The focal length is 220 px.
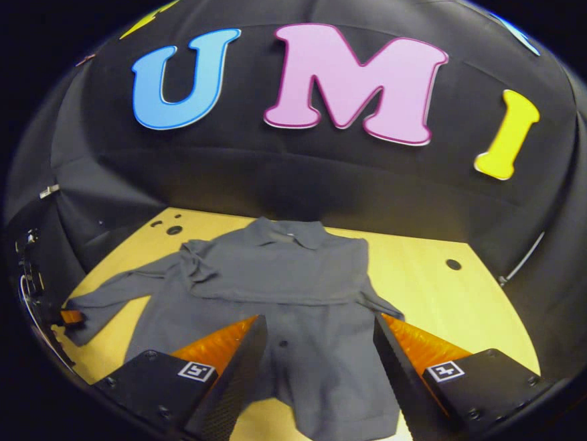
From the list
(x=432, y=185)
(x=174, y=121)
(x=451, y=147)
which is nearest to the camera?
(x=451, y=147)

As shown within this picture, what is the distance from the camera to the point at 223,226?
0.637m

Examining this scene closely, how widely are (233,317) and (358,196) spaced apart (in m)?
0.435

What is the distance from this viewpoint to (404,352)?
8.0cm

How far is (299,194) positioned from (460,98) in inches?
19.28

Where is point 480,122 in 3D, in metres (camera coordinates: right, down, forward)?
(0.413, -0.267, 0.299)

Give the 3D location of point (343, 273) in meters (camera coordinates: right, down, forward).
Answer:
(0.110, 0.135, 0.456)

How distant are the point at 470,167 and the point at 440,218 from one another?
21.1 cm

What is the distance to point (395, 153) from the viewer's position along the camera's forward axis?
16.54 inches

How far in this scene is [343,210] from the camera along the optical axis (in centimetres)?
58.7

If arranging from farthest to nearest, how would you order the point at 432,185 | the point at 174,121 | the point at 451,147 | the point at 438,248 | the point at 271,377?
the point at 438,248 > the point at 432,185 > the point at 174,121 > the point at 451,147 > the point at 271,377

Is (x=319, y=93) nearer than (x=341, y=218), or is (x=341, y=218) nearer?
(x=319, y=93)

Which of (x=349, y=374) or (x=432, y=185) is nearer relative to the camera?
(x=349, y=374)

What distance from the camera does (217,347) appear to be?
9.5 cm

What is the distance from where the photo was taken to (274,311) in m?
0.358

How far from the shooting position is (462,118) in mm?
313

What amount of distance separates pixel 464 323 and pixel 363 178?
0.459 m

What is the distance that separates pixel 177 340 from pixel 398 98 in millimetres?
648

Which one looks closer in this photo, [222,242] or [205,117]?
[205,117]

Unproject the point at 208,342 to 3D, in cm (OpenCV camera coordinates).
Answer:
(-5.3, 7.9, 10.0)

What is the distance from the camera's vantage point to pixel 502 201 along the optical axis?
421 mm

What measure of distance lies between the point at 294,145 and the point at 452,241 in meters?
0.637

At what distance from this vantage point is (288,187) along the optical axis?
21.81 inches
